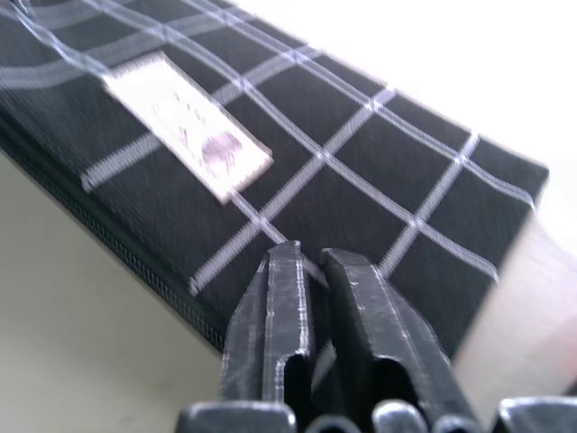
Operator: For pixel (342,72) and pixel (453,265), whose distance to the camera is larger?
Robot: pixel (342,72)
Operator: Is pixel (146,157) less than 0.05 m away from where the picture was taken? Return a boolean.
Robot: False
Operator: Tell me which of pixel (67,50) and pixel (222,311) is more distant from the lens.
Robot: pixel (67,50)
